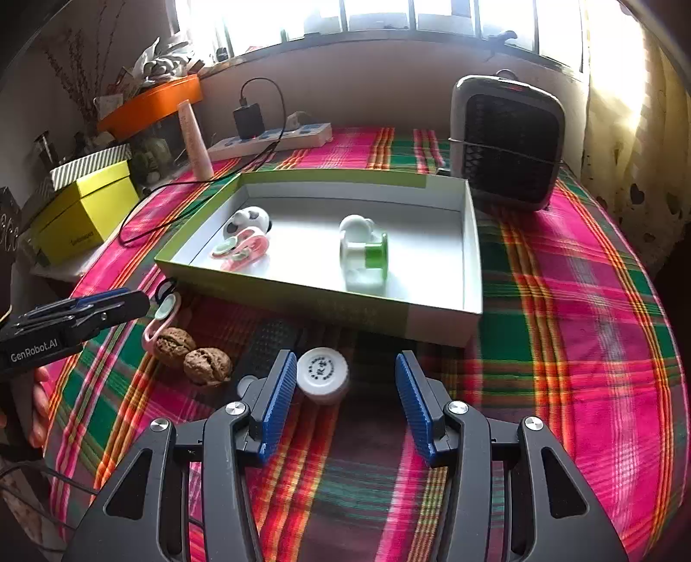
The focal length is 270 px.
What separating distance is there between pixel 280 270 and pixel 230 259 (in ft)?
0.14

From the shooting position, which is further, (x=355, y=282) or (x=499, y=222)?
(x=499, y=222)

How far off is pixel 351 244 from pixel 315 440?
118 mm

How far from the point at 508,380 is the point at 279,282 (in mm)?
143

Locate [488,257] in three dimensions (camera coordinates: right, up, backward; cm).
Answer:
(11.5, 2.6, -18.9)

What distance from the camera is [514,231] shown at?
20.5cm

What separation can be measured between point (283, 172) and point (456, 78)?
1.422 feet

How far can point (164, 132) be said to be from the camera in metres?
0.41

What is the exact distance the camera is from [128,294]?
13.1 cm

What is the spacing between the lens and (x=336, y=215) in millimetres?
240

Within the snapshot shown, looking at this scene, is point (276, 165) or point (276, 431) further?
point (276, 165)

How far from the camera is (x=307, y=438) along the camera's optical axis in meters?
0.12

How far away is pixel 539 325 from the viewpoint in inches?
5.62

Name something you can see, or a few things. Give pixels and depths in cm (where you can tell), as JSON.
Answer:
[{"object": "tray", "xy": [470, 242]}, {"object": "white cap", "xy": [323, 373], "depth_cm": 12.5}]

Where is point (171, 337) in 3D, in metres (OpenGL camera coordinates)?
(-0.111, -0.031, -0.143)

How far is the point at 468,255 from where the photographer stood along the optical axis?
171mm

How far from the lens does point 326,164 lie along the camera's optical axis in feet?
1.10

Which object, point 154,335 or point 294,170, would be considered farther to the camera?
point 294,170
